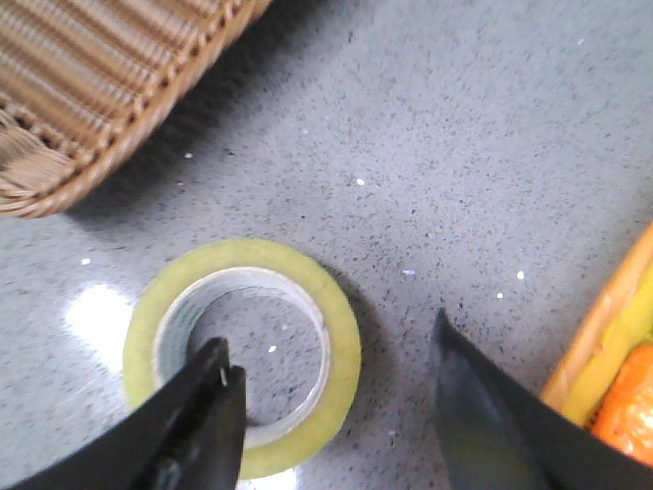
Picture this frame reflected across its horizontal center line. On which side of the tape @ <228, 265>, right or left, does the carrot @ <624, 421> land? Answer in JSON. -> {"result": "right"}
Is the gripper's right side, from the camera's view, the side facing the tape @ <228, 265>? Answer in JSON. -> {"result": "no"}
